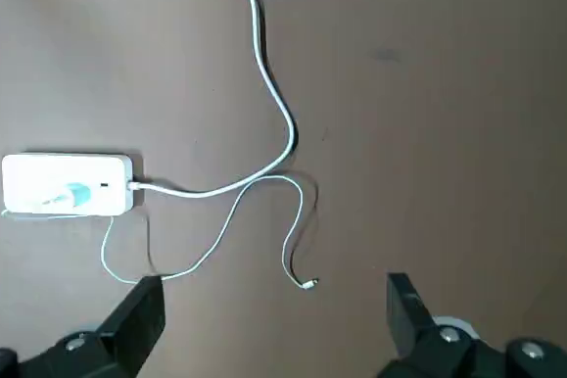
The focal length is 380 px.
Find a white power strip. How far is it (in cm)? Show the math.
Position in the image: (42, 182)
Edge pixels: (3, 182), (129, 185)
Apparent size = √((129 - 3)² + (185 - 182)²) = 126 px
True size ≈ 18.7 cm
Distance = focal length × true size / apparent size = 380 × 18.7 / 126 = 56.4 cm
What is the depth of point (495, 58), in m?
0.56
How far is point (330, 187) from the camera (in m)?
0.58
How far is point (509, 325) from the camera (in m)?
0.60
